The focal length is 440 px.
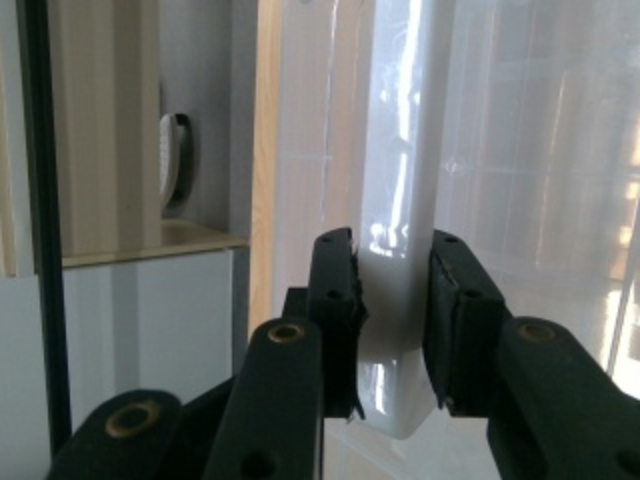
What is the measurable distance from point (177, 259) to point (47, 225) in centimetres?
53.6

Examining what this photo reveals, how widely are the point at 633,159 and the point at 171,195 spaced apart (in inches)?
75.12

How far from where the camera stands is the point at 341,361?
0.09 m

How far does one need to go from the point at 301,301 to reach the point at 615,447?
6.4 centimetres

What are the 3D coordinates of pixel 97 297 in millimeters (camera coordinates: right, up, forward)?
(-659, -169, 1313)

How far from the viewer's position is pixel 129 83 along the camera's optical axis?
4.298 ft

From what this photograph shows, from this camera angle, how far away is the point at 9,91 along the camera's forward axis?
1107 millimetres

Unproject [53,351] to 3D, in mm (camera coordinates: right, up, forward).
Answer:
(-582, -243, 971)

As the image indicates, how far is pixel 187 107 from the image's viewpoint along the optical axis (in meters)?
1.90

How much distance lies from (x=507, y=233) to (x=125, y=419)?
0.28 m

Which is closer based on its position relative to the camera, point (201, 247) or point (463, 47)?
point (463, 47)

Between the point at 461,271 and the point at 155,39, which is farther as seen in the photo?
the point at 155,39

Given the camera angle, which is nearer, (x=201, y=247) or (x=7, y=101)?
(x=7, y=101)

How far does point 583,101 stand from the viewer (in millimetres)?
251

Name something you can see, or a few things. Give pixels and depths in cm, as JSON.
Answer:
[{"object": "box", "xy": [565, 201], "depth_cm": 26.4}]

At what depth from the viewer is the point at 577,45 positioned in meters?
0.25

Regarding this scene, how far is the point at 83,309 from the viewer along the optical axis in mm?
1291

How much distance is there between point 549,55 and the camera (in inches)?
10.34
